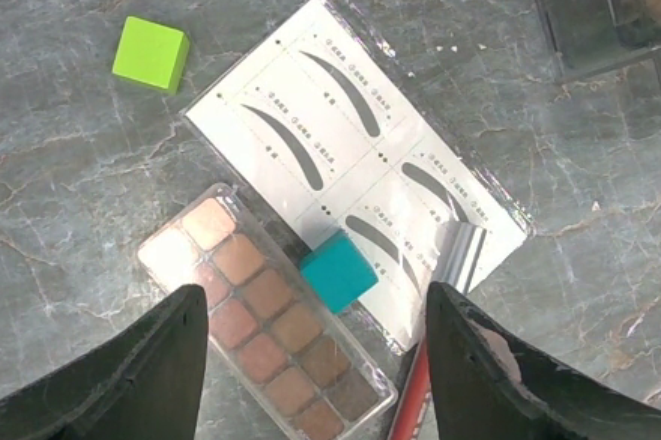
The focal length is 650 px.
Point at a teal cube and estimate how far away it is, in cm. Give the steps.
Location: (337, 269)
Edge pixels: (317, 247), (358, 297)
Span in the image = sqrt((358 - 317)^2 + (297 - 247)^2) = 65 px
True span: about 2.8 cm
Depth = focal length * true span / span in the image = 650 * 2.8 / 65 = 28.0 cm
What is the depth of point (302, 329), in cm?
30.0
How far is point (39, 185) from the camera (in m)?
0.289
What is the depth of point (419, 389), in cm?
30.3
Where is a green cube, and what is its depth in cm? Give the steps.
Location: (150, 57)
Edge pixels: (119, 44), (184, 64)
Span in the image = sqrt((184 - 119)^2 + (64 - 44)^2) = 68 px
True span: about 2.7 cm
Depth = focal length * true span / span in the image = 650 * 2.7 / 68 = 25.8 cm
